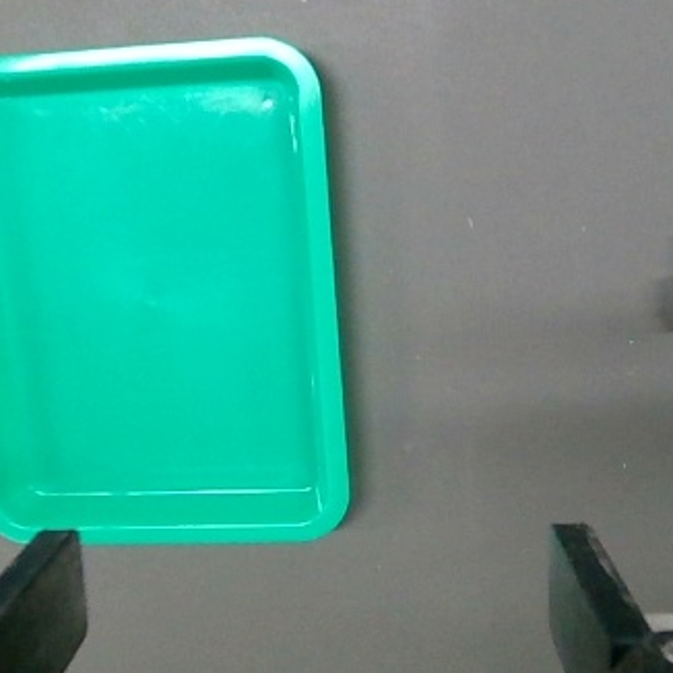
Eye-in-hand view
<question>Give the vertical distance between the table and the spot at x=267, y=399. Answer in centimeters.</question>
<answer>0.0</answer>
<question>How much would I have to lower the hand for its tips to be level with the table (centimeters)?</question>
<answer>37.5</answer>
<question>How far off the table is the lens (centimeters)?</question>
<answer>52.3</answer>
